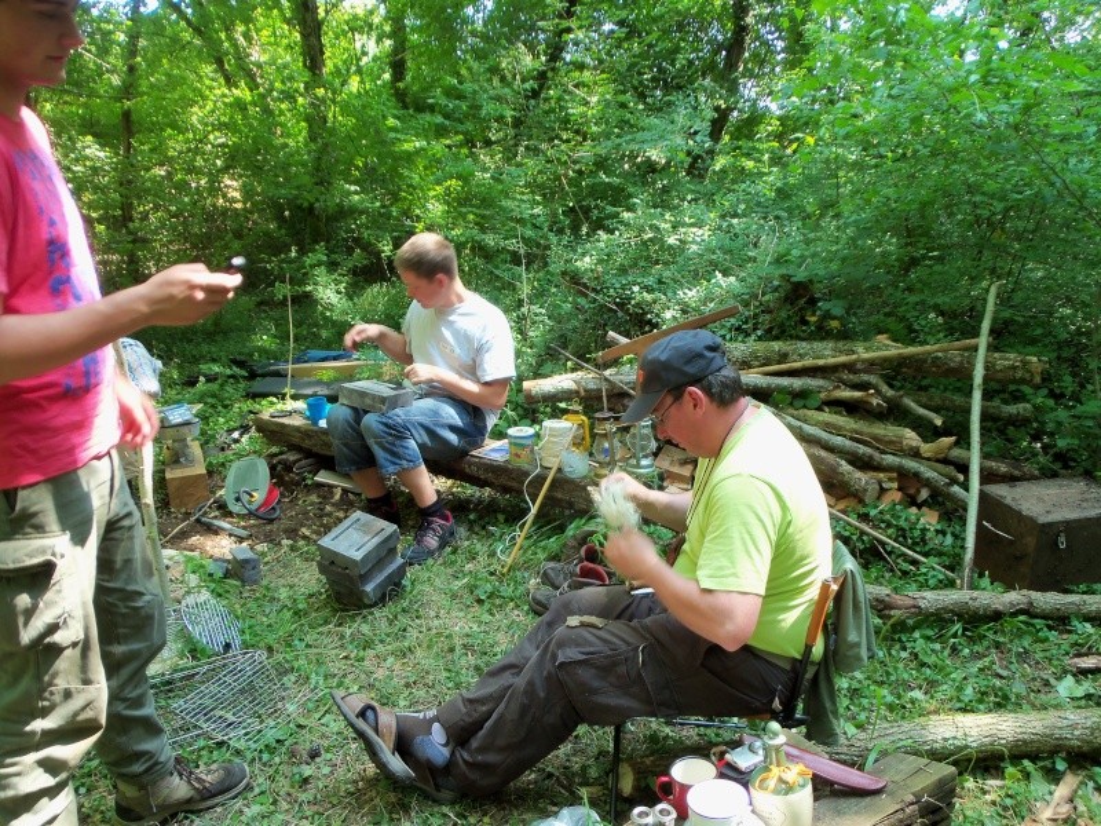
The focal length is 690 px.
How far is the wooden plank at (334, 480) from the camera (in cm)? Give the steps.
Edges: (313, 479), (360, 491)
Actual span: about 34.6 cm
Span in pixels = sqrt((360 - 313)^2 + (491 - 479)^2) = 49 px
Depth = focal length * actual span / span in pixels = 690 * 34.6 / 49 = 487.2 cm
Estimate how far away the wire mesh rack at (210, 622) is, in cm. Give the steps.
Edges: (184, 596), (238, 651)
Actual span: about 37.3 cm
Span in pixels = sqrt((238 - 184)^2 + (651 - 596)^2) = 77 px
Depth = focal length * actual span / span in pixels = 690 * 37.3 / 77 = 334.2 cm
